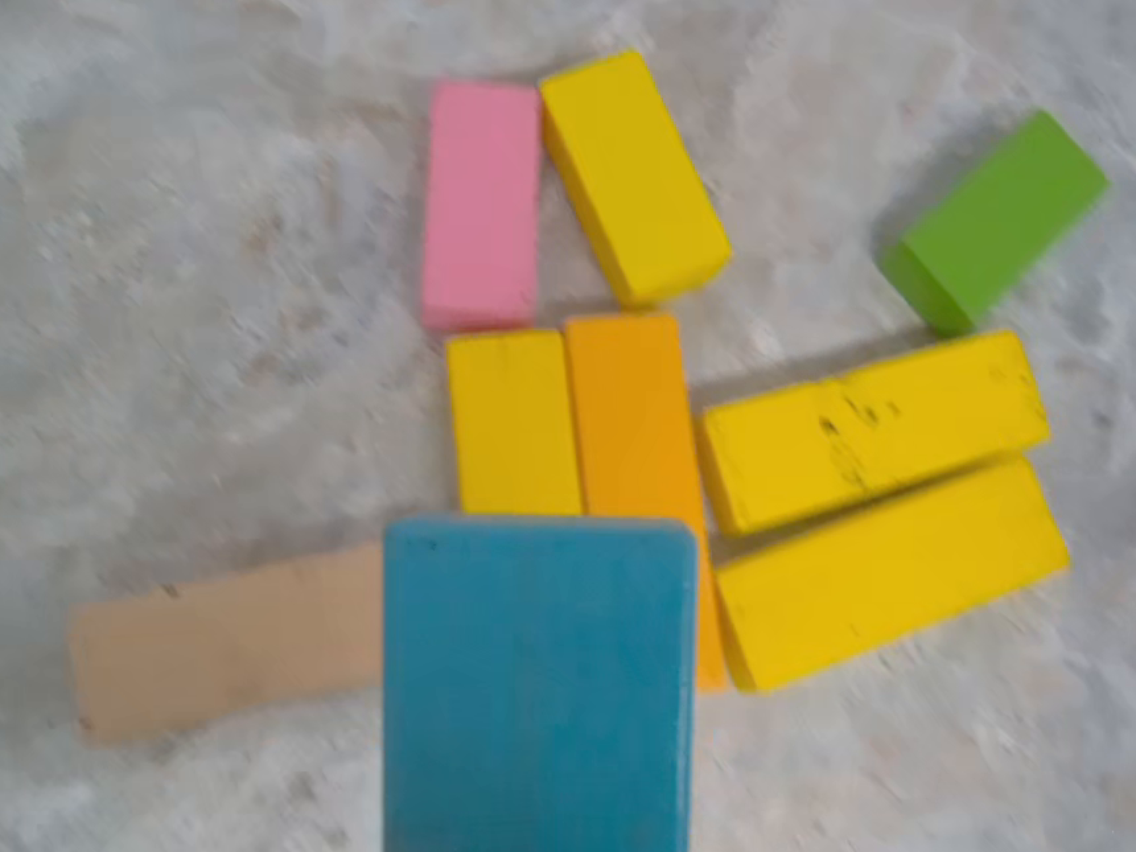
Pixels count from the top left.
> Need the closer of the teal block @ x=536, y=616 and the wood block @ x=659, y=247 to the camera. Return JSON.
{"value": "teal block"}
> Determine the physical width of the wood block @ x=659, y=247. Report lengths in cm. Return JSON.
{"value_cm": 3.2}
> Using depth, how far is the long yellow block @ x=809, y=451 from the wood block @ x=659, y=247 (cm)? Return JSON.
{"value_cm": 6.2}
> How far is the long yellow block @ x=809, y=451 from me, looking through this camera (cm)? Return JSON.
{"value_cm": 21.8}
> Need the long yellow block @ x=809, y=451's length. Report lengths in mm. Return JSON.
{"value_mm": 89}
